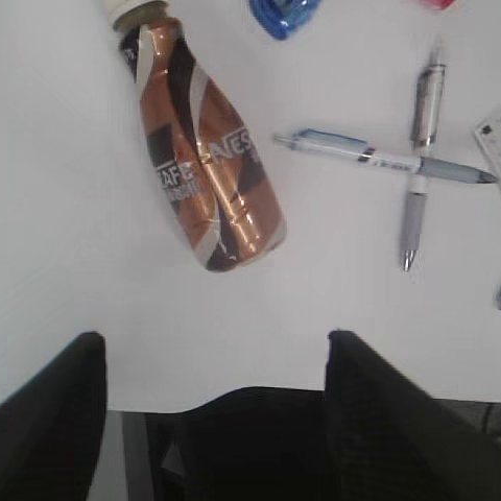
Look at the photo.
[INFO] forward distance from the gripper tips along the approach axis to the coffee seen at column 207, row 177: 0.163m.
